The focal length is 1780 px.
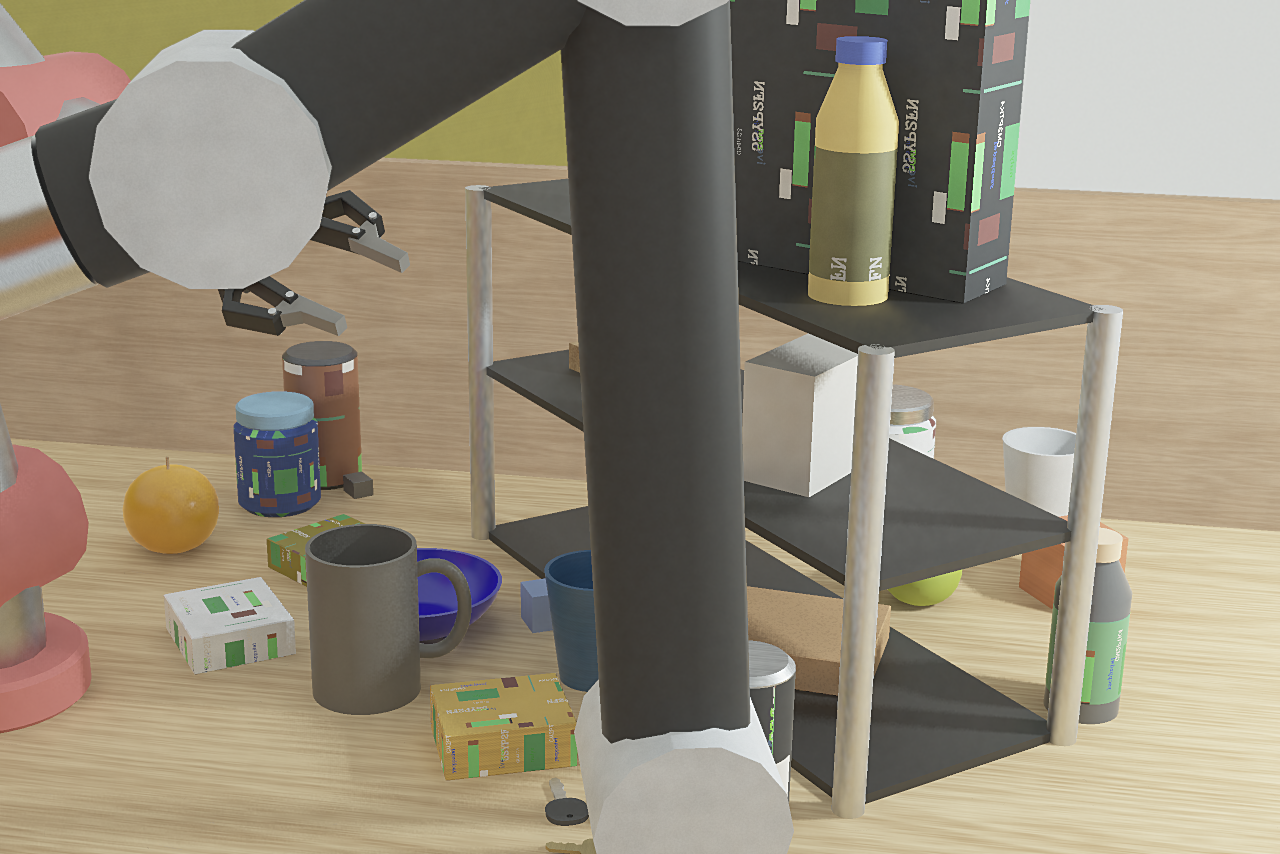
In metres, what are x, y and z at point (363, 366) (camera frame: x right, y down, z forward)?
(-0.299, -0.065, 1.919)

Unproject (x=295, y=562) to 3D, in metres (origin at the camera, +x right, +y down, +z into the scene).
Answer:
(-0.271, 0.106, 1.396)

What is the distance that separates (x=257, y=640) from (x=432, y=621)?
0.12 m

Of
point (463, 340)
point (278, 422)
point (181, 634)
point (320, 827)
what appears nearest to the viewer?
point (320, 827)

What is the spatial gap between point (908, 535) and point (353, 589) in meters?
0.36

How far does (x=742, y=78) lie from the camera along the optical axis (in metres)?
1.15

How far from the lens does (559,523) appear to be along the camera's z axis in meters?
1.51

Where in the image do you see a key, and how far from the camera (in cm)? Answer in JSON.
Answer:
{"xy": [572, 847], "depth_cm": 104.7}

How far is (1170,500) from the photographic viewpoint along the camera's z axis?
182.1 cm

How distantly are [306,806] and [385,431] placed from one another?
88.2cm

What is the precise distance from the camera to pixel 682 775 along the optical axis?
85.2 centimetres

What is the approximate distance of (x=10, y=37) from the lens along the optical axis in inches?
42.24

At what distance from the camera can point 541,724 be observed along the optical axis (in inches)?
44.34

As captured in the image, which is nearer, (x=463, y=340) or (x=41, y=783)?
(x=41, y=783)

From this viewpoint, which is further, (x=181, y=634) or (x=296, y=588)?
(x=296, y=588)

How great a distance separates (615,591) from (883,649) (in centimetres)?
48.0

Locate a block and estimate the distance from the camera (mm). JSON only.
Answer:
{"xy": [799, 415], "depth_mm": 1164}

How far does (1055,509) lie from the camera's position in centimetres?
148.2

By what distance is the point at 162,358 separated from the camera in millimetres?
1955
